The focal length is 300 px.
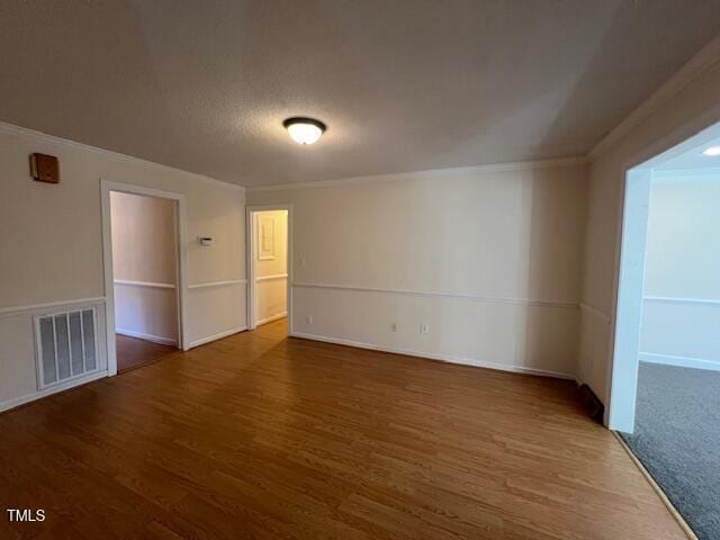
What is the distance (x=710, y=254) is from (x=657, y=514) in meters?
3.54

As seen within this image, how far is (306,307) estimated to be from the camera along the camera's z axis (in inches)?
187

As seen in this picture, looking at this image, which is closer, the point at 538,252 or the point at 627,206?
the point at 627,206

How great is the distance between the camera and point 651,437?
230 centimetres

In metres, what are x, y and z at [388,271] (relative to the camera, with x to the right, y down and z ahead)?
(0.40, 0.02, 4.16)

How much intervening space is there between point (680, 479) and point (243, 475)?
2.73 meters

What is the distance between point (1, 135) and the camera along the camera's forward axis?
8.14ft

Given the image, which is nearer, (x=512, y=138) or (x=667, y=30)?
(x=667, y=30)

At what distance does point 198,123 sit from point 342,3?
1.74m

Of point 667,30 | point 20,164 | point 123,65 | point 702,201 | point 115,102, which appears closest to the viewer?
point 667,30

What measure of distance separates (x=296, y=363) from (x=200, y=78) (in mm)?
3014

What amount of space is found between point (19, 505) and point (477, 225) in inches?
168

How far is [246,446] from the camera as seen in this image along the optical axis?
2.15 m

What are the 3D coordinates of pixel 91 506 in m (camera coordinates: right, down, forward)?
(-1.46, 1.29, 1.63)

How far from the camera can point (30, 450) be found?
2.06 metres

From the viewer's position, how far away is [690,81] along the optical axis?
1632 millimetres

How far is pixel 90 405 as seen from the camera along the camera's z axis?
2676mm

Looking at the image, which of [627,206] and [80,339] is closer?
[627,206]

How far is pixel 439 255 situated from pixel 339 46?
9.10ft

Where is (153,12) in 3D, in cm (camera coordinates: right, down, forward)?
(-90, -112, 130)

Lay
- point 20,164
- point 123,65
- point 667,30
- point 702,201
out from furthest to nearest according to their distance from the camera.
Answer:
point 702,201 → point 20,164 → point 123,65 → point 667,30

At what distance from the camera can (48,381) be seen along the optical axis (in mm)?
2834

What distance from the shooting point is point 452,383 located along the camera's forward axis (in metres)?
3.25
